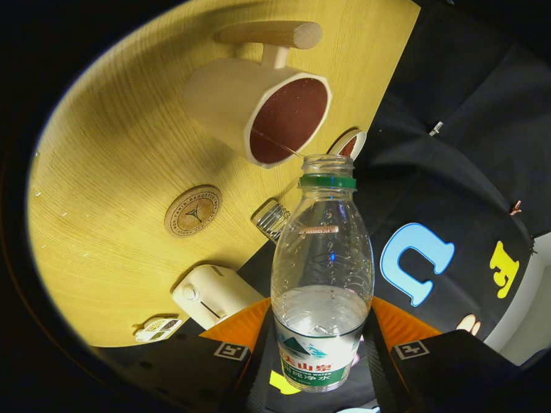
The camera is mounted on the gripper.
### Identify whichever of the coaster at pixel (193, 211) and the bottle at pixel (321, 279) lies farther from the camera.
coaster

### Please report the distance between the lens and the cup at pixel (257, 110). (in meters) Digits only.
0.088

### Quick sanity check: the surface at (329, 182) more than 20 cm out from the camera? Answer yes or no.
no

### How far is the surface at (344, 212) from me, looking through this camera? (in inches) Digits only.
3.9

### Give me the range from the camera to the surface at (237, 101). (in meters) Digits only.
0.093

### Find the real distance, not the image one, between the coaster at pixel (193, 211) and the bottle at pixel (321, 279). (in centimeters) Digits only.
21.5

